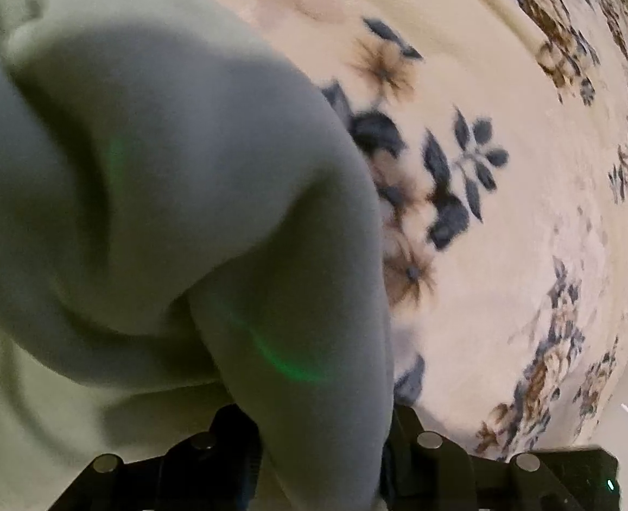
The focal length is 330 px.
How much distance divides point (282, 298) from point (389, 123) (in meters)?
0.102

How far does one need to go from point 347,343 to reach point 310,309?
12 millimetres

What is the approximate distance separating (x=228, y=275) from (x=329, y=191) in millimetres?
31

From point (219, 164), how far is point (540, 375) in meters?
0.324

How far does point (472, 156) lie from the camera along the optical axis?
16.3cm

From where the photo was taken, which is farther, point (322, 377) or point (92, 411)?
point (92, 411)

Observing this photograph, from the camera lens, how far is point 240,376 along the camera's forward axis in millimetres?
81

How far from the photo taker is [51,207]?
73mm

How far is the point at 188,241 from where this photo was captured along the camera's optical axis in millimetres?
71

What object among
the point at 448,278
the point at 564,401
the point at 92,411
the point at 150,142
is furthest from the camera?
the point at 564,401

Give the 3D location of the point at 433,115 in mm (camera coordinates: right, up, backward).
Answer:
(60, 71, -147)

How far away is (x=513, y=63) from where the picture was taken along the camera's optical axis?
0.175m

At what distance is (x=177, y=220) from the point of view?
68 millimetres

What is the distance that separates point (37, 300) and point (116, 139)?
6.1 centimetres

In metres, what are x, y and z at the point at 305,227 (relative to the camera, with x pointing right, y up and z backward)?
(-0.002, 0.006, -0.073)

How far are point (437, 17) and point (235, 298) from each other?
0.603 ft

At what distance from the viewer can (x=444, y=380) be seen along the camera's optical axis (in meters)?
0.179

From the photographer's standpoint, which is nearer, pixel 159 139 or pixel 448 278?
pixel 159 139

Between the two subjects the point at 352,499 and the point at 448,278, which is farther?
the point at 448,278

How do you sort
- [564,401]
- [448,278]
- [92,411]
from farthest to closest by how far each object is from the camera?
[564,401]
[448,278]
[92,411]

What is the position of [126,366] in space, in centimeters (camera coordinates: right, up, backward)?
(-6.5, -3.7, -9.5)

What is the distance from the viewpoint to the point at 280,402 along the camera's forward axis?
7.6 cm

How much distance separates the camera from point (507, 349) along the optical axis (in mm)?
208
